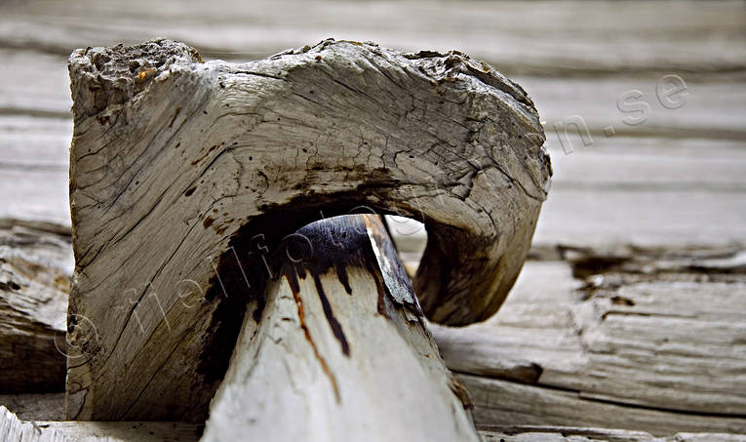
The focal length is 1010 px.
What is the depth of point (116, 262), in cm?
58.6
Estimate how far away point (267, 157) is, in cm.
57.0
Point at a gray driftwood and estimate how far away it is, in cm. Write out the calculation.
Pixel: (262, 184)
Edge pixels: (75, 259), (535, 114)
Apparent size = √((535 - 75)² + (259 - 114)²) = 482 px
Real size ≈ 28.0 cm
Depth = focal length × real size / apparent size = 1010 × 28.0 / 482 = 58.7 cm
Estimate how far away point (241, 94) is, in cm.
55.8
